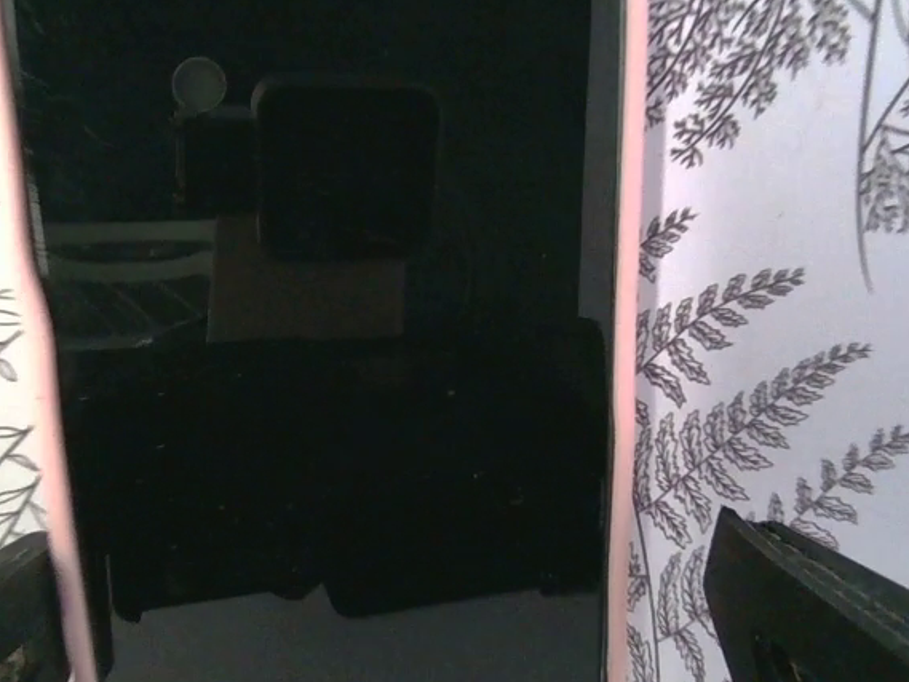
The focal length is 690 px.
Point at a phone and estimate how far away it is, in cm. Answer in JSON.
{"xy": [333, 133], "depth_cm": 8.8}
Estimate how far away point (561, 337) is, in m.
0.097
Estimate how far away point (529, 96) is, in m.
0.090
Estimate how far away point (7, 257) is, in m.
0.088
